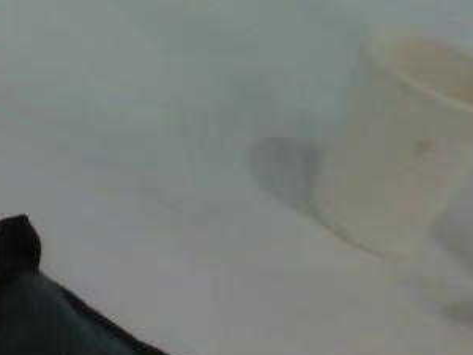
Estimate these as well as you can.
Prompt: How long is the cup located at [407, 150], in inches? Just the number.
Response: 3.8

Prompt: How much jaw opening does the cup located at [407, 150] require, in inches? Just the number.
Response: 2.2

